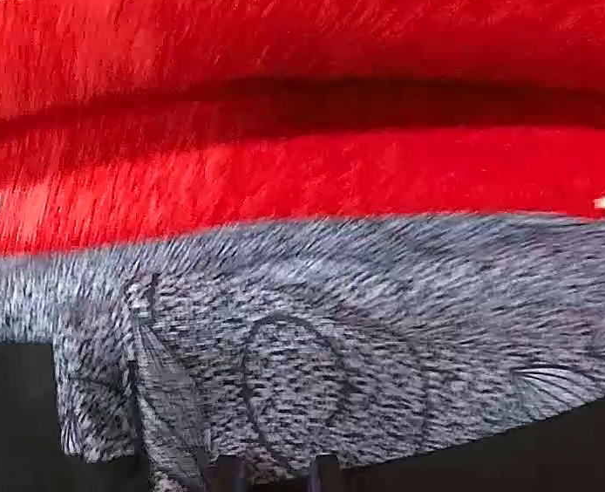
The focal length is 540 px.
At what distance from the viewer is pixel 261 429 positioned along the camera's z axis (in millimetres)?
121

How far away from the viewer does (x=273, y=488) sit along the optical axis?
114mm

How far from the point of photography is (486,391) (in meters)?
0.13

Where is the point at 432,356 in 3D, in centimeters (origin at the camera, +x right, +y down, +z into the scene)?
(3.4, 2.8, 13.4)

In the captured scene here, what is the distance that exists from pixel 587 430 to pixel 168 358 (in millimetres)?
117

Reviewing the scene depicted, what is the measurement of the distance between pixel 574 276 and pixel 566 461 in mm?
58

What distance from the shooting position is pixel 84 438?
118mm

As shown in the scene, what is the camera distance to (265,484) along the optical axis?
114 mm

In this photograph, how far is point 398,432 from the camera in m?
0.13

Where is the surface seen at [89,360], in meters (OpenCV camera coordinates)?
(-0.053, 0.027, 0.124)

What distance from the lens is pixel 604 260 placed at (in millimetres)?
160

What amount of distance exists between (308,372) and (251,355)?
0.56 inches

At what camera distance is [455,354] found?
0.14m

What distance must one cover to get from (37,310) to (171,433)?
0.185 feet

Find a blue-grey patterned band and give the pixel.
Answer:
(361, 332)
